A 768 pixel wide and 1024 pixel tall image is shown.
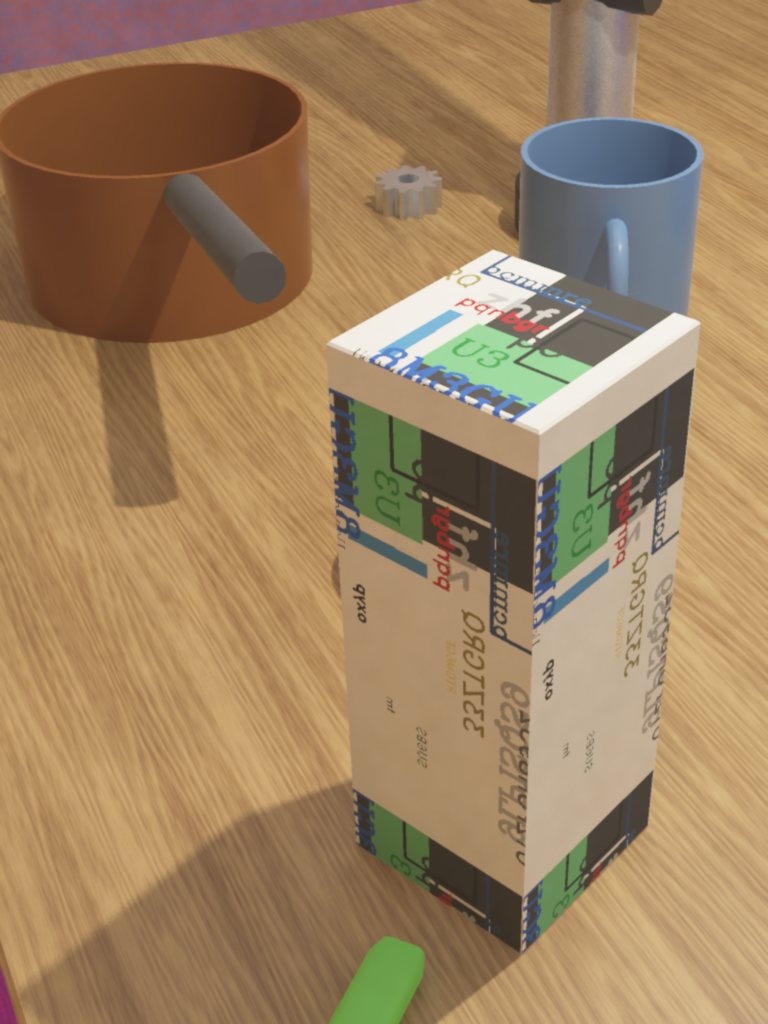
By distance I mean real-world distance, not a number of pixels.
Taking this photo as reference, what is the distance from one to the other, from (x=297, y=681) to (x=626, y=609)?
0.184 m

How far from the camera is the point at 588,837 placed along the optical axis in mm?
484

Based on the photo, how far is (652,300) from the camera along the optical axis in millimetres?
736

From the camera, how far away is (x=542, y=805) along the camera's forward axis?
44.8 cm

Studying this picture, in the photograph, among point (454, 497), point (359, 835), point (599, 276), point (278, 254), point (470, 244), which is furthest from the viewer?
point (470, 244)

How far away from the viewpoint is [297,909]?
1.631 ft

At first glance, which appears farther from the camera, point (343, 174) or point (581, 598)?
point (343, 174)

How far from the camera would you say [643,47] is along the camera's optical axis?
1.169m

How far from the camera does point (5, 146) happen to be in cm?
82.8

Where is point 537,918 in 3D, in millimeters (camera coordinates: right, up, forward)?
(48, -128, 478)

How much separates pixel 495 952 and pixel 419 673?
0.102 metres

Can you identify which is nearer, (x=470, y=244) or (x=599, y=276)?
(x=599, y=276)

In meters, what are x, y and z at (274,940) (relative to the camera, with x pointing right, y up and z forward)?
(-0.035, -0.138, 0.487)

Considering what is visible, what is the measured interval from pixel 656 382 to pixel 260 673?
246 millimetres

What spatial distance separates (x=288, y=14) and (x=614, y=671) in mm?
2954

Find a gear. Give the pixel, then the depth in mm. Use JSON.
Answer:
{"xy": [408, 192], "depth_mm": 921}

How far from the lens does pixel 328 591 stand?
0.633 meters

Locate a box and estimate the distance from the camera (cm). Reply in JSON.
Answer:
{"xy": [507, 578], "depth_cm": 39.8}

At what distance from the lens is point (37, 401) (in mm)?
766
